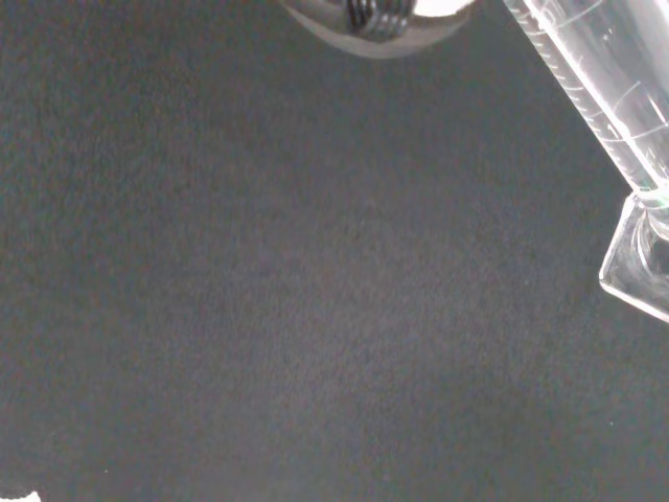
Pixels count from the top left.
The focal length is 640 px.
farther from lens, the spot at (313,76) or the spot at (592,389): the spot at (592,389)
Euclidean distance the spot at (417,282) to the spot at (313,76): 0.109 metres
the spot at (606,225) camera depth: 0.313 metres
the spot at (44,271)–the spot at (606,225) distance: 0.262 metres
